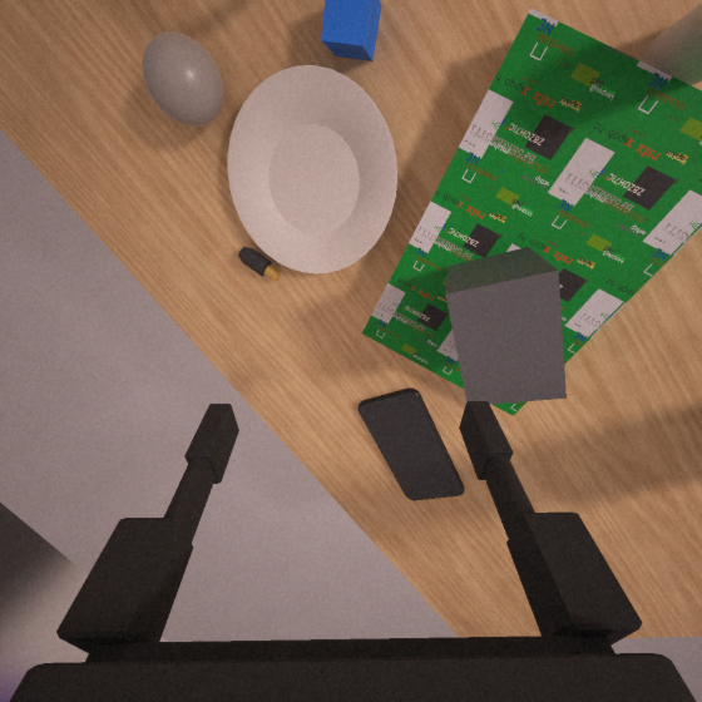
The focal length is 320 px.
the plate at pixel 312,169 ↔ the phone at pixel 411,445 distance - 28.2 centimeters
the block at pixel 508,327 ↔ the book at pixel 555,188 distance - 10.1 centimeters
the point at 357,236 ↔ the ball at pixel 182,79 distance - 15.6 centimeters
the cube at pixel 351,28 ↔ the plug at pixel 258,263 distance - 17.6 centimeters
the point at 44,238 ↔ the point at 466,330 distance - 186.6 centimeters
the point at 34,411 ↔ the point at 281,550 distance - 180.0 centimeters
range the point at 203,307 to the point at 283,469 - 139.0 centimeters
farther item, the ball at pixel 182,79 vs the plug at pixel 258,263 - The plug
